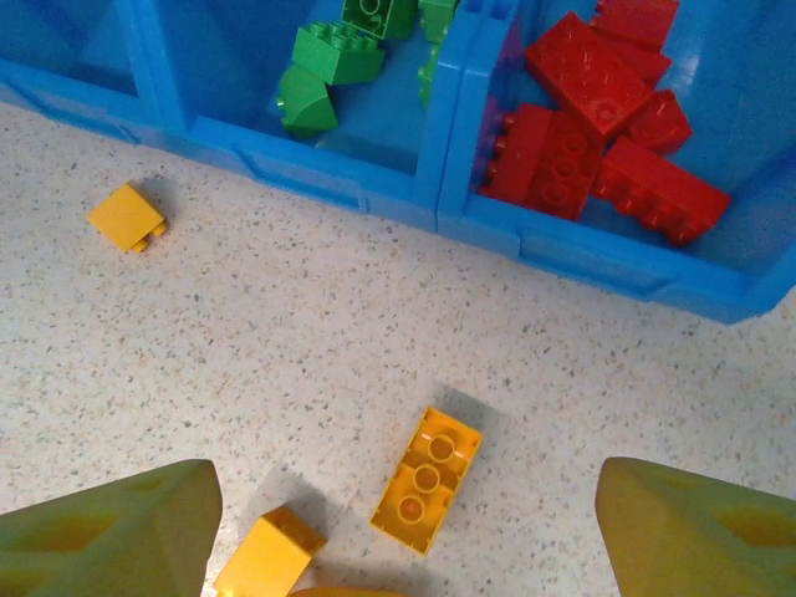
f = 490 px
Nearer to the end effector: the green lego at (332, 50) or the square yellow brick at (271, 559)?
square yellow brick
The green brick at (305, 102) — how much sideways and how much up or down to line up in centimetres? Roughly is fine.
6 left and 5 up
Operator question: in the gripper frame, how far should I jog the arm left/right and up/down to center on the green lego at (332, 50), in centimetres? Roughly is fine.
4 left and 8 up
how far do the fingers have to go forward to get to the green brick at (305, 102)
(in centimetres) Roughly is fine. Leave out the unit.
24
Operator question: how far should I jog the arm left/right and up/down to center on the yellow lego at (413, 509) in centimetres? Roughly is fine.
0 right and 12 down
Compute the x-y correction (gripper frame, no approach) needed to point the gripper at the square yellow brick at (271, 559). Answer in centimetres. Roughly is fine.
6 left and 13 down
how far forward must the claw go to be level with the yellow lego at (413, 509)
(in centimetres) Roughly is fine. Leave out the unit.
10
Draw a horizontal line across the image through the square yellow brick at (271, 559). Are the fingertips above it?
yes
